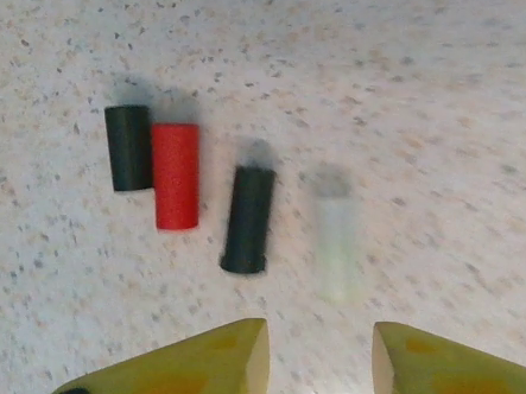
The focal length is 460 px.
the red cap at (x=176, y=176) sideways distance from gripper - Left by 50 millimeters
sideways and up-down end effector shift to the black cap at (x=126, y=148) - Left by 69 millimeters / up by 7 millimeters
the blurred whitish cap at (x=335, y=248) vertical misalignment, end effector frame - Down by 29 millimeters
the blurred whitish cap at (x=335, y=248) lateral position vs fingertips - Right by 6 millimeters
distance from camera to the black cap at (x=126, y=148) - 163 millimeters
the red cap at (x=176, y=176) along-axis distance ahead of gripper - 75 millimeters
